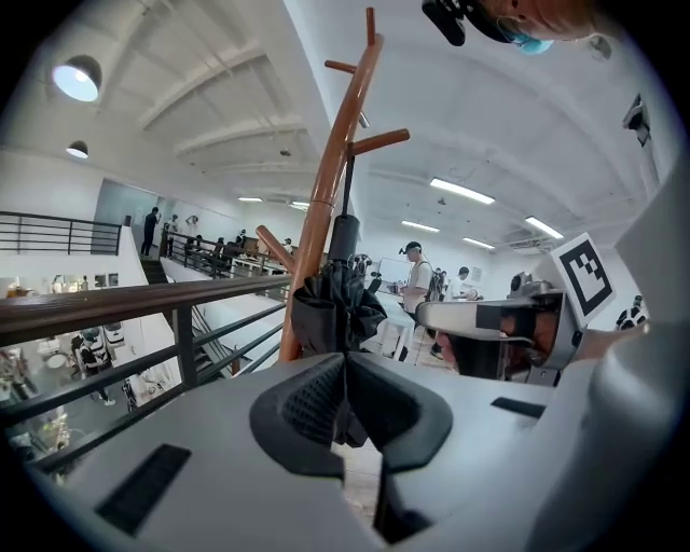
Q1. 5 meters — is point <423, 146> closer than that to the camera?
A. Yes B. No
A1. A. Yes

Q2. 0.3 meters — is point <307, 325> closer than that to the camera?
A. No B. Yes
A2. B. Yes

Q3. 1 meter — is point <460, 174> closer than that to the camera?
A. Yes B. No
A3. B. No

